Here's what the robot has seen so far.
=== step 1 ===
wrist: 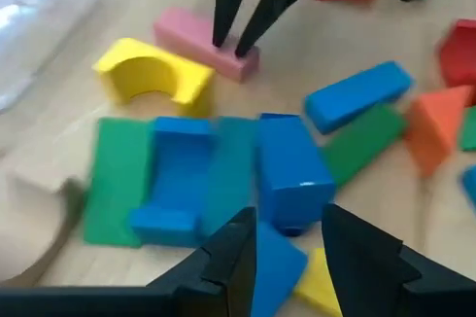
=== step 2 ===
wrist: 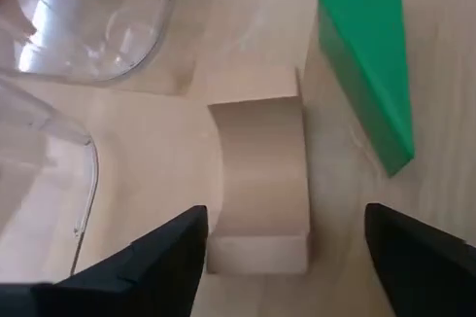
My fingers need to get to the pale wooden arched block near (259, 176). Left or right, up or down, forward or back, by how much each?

left: 9mm, up: 15mm and forward: 6mm

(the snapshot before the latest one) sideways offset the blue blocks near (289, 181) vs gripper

right: 5mm

